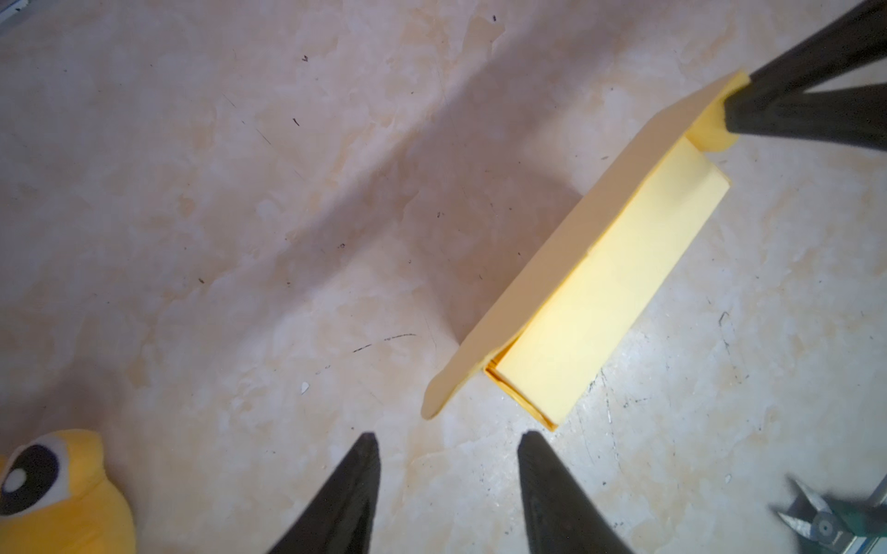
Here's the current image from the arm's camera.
Operator question: is the yellow plush toy at (81, 499) on the right of the gripper? No.
Looking at this frame, how far are the fingertips from the pale yellow paper box at (543, 341), in inches? Reply in plain English. Distance from the fingertips to the pale yellow paper box at (543, 341): 2.7 inches.
Is the gripper going to be short of the yellow plush toy at (81, 499) even after moving 4 inches in the direction it points? No.
which way in the cam pic up or down so the jaws face the yellow plush toy at (81, 499)
Use a full sentence. For pointing at the yellow plush toy at (81, 499), the required shift in the wrist image is down.
